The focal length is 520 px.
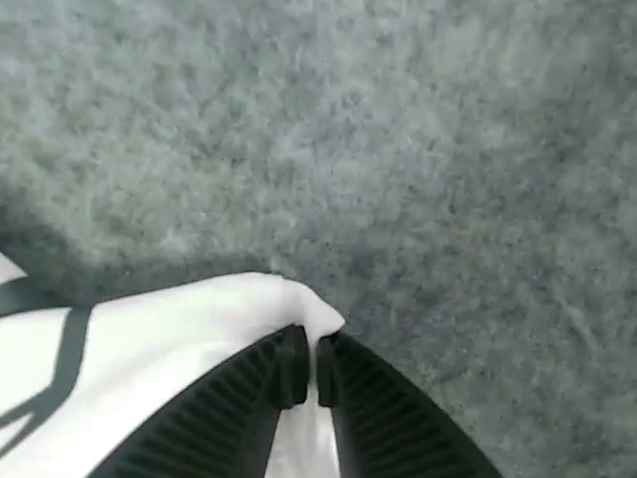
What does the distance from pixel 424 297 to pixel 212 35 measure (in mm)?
74

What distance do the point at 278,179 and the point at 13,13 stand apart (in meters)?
0.062

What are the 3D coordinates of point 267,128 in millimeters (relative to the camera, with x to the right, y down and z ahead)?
(-11, -24, 114)

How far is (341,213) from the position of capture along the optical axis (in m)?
0.118

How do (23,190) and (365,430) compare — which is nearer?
(365,430)

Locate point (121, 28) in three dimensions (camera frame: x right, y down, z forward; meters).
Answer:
(-0.040, -0.043, 0.110)

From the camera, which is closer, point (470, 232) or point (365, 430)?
point (365, 430)

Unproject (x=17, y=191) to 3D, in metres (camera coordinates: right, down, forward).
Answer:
(-0.064, -0.010, 0.115)

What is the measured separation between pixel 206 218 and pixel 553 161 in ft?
0.262

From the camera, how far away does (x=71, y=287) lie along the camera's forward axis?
0.386ft

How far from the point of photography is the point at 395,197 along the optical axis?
11.8cm

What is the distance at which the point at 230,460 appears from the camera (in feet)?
0.285

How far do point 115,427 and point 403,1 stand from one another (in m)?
0.112

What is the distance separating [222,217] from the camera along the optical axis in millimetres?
118

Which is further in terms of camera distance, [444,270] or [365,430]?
[444,270]

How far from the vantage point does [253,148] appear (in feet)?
0.377

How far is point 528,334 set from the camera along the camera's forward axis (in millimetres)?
125

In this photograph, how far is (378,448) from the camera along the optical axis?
0.088 meters

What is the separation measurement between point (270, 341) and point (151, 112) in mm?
56

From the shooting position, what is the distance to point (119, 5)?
0.109 meters

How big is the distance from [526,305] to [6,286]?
118 millimetres
